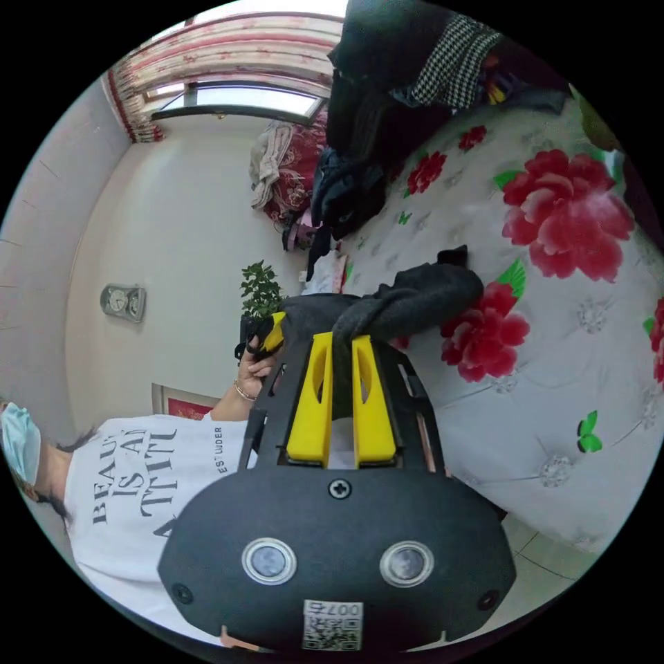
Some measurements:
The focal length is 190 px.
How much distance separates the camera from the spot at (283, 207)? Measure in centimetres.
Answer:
123.1 cm
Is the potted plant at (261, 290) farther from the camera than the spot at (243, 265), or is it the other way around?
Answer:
The spot at (243, 265)
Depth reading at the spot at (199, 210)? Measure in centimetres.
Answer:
123.3 cm
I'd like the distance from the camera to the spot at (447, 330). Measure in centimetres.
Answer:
27.2 cm
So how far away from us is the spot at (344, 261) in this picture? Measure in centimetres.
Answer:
77.4 cm
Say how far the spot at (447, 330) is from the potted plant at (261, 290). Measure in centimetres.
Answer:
110.6 cm
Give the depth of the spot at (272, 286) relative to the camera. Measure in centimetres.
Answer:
111.6 cm
